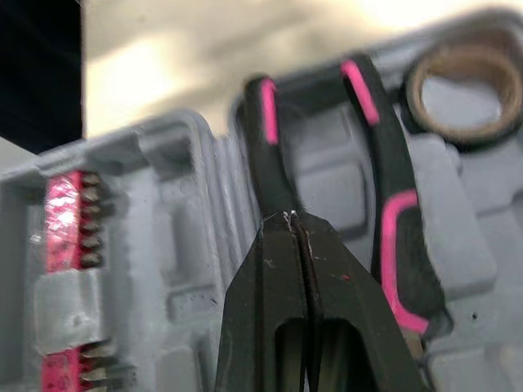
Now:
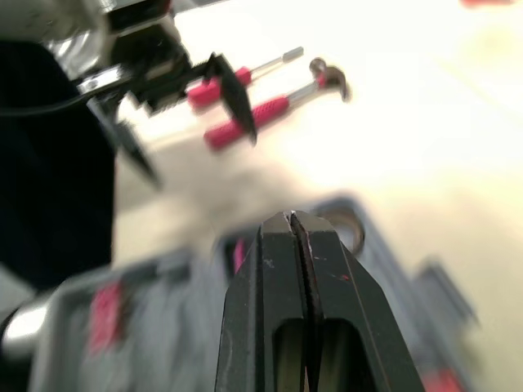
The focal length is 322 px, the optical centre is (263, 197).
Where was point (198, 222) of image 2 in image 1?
[208, 70]
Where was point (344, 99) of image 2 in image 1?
out of view
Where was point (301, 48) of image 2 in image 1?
out of view
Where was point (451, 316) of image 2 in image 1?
out of view
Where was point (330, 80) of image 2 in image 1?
out of view
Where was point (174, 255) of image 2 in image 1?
[163, 123]
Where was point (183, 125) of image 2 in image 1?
out of view
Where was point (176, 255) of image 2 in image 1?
[167, 123]
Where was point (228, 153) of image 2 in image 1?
out of view
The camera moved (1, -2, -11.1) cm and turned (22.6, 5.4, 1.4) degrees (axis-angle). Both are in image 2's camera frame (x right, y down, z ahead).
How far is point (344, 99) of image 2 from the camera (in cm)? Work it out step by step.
Match in image 1: out of view, so can't triangulate
Depth ≈ 38.6 cm
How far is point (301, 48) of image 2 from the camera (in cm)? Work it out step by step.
Match in image 1: out of view, so can't triangulate
Depth ≈ 47.0 cm
